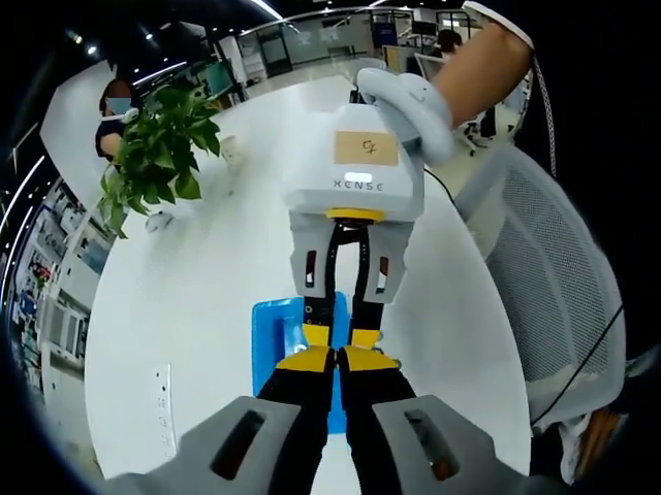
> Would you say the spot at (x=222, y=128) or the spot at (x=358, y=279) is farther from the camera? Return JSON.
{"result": "spot at (x=222, y=128)"}
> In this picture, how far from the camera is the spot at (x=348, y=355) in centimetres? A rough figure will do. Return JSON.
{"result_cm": 10}
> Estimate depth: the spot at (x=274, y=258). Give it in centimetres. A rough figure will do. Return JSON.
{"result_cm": 37}
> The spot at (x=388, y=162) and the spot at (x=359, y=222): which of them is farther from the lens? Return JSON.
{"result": "spot at (x=359, y=222)"}
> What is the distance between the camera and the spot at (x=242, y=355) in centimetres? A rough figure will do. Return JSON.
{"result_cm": 28}
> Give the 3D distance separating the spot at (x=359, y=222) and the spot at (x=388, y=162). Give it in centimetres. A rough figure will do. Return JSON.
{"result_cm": 3}
